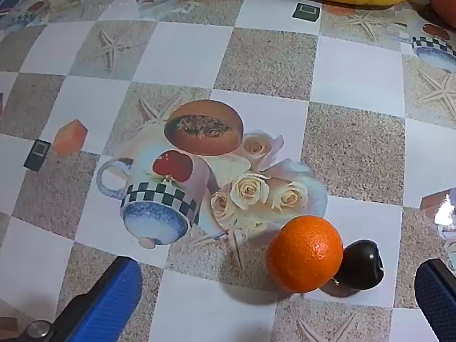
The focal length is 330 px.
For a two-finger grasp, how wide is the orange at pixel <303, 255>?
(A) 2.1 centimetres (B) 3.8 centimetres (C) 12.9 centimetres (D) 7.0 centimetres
B
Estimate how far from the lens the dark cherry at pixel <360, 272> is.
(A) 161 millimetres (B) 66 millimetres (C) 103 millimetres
A
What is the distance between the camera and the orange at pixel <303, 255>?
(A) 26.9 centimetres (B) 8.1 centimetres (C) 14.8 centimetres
C
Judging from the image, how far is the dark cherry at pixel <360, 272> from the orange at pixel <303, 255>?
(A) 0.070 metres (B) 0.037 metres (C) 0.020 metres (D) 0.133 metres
B
